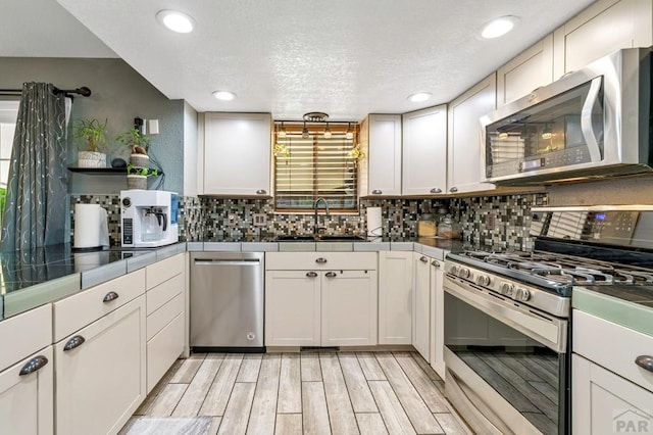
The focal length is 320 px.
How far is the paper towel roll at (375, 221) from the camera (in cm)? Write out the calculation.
Endpoints: (374, 206), (374, 236)
True size ≈ 29.5 cm
Size in the image = 236 - 206 = 30 px
Distance from the camera = focal length · true size / size in the image = 320 · 29.5 / 30 = 314.7 cm
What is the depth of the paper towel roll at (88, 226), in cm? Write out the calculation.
Endpoints: (90, 203), (90, 249)
True size ≈ 28.7 cm
Size in the image = 249 - 203 = 46 px
Distance from the camera = focal length · true size / size in the image = 320 · 28.7 / 46 = 199.7 cm
